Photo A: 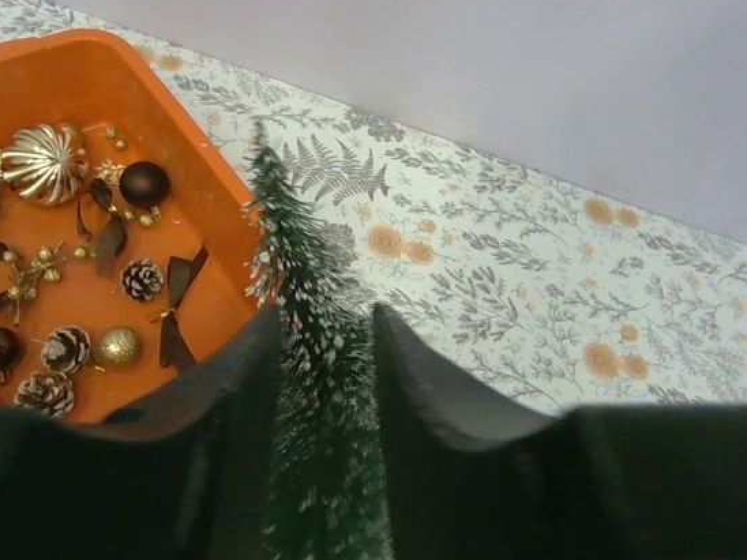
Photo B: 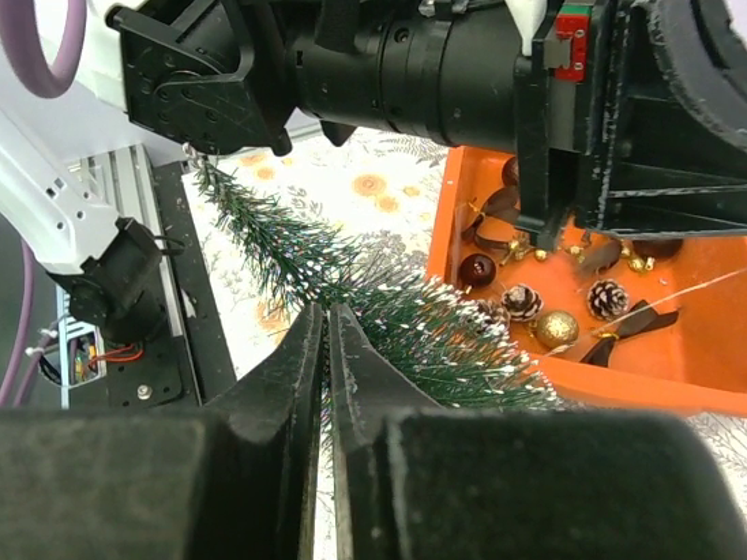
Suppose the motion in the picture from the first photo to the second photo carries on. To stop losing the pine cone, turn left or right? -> right
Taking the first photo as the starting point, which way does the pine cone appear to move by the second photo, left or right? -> right
